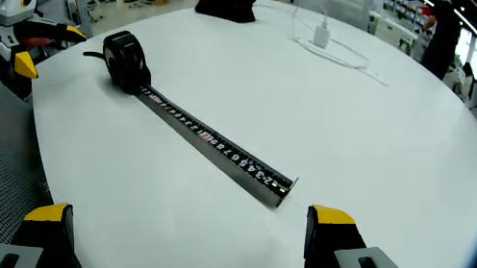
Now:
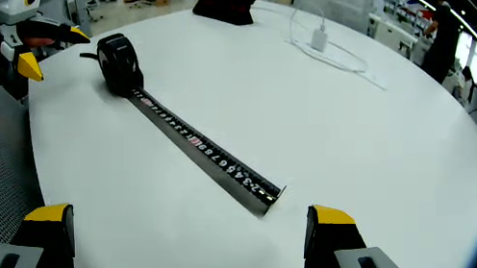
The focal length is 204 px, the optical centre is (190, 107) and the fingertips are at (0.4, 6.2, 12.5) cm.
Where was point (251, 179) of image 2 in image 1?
[263, 172]
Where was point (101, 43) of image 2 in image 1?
[107, 41]
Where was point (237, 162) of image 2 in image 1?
[248, 156]
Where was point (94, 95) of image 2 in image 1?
[100, 93]
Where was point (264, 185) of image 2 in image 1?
[277, 177]
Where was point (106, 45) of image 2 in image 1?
[112, 43]
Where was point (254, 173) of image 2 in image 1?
[266, 166]
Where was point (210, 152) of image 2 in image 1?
[221, 146]
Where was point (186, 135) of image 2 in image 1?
[196, 131]
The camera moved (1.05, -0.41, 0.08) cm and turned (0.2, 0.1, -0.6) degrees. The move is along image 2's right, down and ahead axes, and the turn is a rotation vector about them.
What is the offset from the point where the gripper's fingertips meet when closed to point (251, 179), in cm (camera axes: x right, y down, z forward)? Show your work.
Match in image 1: (263, 172)
Lens distortion: too large to triangulate
Depth ≈ 16.7 cm
Right of the camera ≈ 5.4 cm
Down from the camera ≈ 6.4 cm
From the fingertips = (right, down, depth) - fingertips = (5.4, 6.4, 16.7) - (0.4, 6.2, 12.5) = (5.0, 0.2, 4.2) cm
Between the fingers? no
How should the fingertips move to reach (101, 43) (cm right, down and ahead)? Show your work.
Match in image 1: (107, 41)
Lens distortion: too large to triangulate
Depth ≈ 27.4 cm
Right of the camera ≈ -13.3 cm
Down from the camera ≈ -9.5 cm
From the fingertips = (right, down, depth) - fingertips = (-13.3, -9.5, 27.4) - (0.4, 6.2, 12.5) = (-13.7, -15.7, 14.9) cm
Between the fingers? no
